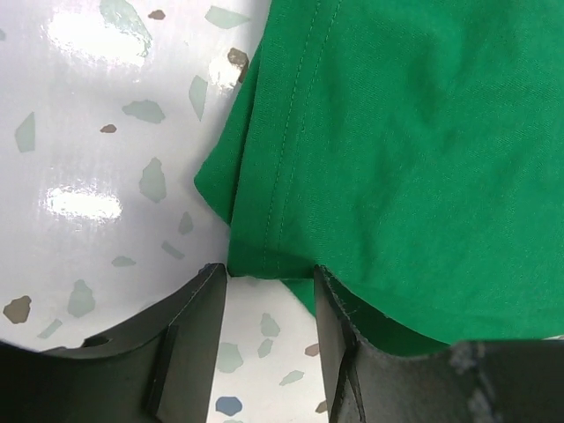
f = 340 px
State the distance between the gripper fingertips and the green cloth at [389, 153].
7 cm
